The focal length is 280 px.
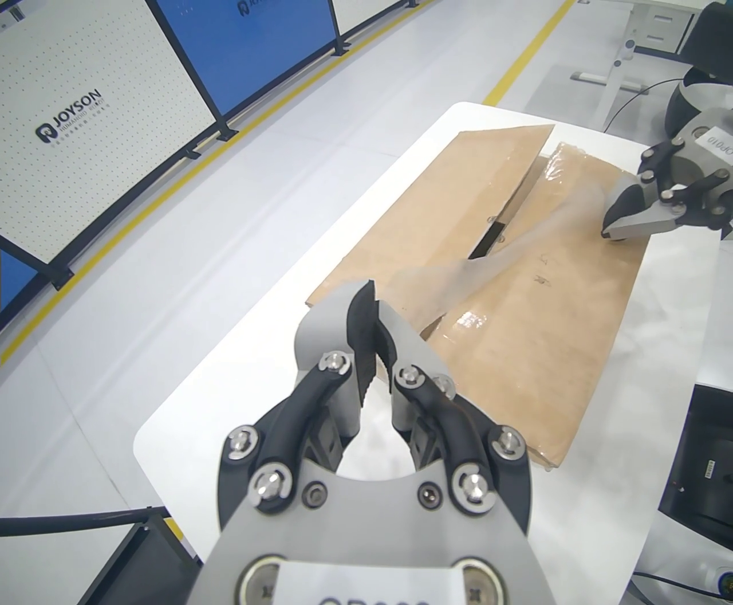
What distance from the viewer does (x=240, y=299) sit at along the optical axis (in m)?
1.249

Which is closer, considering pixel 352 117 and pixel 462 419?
pixel 462 419

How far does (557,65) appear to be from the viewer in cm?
181.8

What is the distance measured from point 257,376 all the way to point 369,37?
3.364 metres

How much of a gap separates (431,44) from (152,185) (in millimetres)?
2492

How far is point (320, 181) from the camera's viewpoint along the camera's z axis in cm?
157.8

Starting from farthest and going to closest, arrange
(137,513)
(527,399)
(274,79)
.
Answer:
(274,79) > (137,513) > (527,399)

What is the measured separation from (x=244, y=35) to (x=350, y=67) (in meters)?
0.849

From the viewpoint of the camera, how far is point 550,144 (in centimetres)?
54.4

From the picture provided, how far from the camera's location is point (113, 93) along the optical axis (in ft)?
4.522

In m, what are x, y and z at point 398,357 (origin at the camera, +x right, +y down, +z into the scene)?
(0.009, 0.020, 0.100)

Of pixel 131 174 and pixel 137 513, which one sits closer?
pixel 137 513

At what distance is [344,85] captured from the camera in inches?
82.13

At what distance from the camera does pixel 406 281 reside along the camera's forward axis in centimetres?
22.9

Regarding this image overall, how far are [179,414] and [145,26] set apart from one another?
2.174m

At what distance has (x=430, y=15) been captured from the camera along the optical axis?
256.3 cm

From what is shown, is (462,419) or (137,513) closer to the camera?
(462,419)

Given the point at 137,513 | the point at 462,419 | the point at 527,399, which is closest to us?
the point at 462,419

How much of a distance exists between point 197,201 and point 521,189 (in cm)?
195.8

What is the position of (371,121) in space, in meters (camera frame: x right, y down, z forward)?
(-0.021, -1.205, 1.790)

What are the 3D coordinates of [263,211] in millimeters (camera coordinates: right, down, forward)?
(-629, -518, 1530)

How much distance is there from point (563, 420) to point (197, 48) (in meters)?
2.519

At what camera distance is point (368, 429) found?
0.349 m
